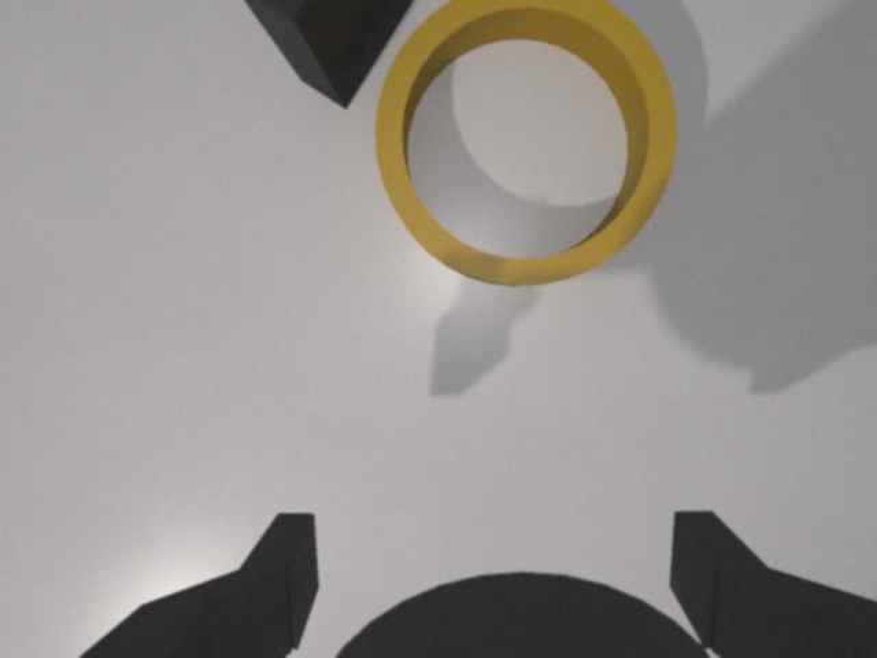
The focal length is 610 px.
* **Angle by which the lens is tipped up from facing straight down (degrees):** 4
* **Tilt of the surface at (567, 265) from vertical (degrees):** 90
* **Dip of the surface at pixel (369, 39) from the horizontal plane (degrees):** 90
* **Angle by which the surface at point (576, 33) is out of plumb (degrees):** 0
